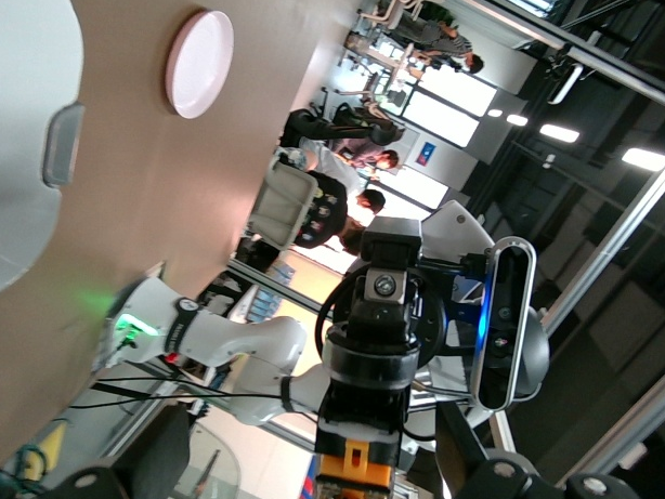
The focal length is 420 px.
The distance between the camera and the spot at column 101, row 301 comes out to 81.5 centimeters.
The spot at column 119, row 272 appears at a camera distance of 83.2 centimeters.
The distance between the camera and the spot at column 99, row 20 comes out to 48.9 centimeters.
